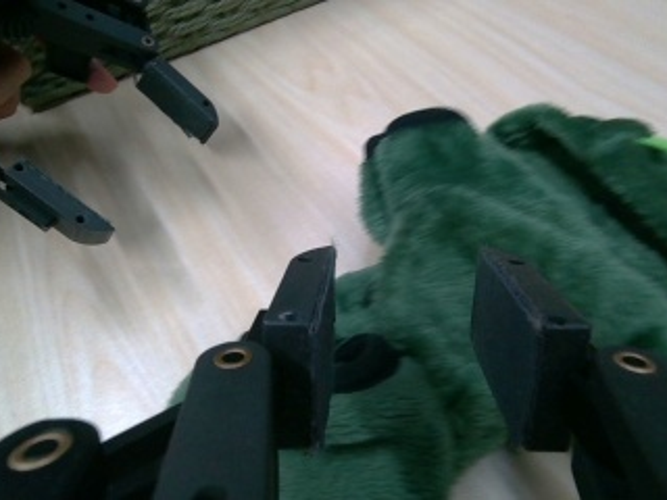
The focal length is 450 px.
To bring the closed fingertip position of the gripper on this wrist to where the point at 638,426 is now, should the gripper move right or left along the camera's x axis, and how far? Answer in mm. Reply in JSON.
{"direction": "right", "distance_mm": 21}

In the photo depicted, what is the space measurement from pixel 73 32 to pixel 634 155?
0.24m

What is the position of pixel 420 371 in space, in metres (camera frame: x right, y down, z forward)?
(0.027, 0.037, 0.137)

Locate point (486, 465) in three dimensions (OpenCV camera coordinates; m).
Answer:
(0.054, 0.077, 0.157)

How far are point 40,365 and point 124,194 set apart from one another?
95 mm

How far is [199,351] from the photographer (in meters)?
0.19

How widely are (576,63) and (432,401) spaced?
0.25m

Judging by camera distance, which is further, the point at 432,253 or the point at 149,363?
the point at 149,363

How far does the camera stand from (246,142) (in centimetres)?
26.4

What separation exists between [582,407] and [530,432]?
0.01 metres

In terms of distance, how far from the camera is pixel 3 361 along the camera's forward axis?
7.96 inches

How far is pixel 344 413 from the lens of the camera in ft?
0.40

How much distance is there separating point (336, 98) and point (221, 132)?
0.235ft

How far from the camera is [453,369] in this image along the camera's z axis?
0.425ft

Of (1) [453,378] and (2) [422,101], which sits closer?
(1) [453,378]

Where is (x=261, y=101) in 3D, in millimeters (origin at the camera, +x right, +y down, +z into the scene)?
(-44, -92, 283)

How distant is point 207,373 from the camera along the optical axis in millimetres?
64

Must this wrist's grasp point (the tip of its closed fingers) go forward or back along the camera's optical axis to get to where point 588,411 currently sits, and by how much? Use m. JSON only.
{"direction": "back", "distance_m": 0.048}

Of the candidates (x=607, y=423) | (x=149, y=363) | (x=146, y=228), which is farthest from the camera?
(x=146, y=228)

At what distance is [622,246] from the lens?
0.17 metres

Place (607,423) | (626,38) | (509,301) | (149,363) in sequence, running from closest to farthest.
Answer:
(607,423) < (509,301) < (149,363) < (626,38)

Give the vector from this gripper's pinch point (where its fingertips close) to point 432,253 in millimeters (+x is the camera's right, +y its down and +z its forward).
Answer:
(18, -5, 40)

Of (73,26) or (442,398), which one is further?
(73,26)

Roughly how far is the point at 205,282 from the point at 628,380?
0.602ft

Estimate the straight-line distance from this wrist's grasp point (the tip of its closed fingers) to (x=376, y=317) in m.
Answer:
0.04

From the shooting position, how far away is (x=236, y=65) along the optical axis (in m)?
0.31

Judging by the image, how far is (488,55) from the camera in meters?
0.29
